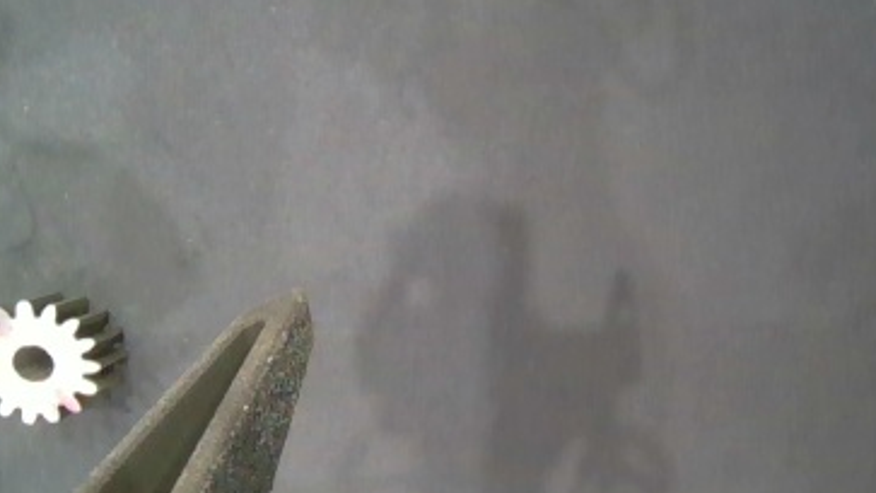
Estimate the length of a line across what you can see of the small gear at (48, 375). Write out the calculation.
Actual size ≈ 5.1 cm
Edges: (38, 297), (54, 422)
Size in the image = √((54 − 38)² + (422 − 297)²) = 126 px
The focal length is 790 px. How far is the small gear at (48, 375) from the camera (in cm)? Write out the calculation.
Distance from the camera = focal length × actual size ÷ size in the image = 790 × 5.1 ÷ 126 = 32.0 cm
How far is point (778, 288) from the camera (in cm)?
37.6
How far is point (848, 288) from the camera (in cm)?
38.0
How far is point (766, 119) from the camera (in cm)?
35.9
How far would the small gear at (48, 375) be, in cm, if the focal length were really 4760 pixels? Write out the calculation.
Distance from the camera = focal length × actual size ÷ size in the image = 4760 × 5.1 ÷ 126 = 192.7 cm
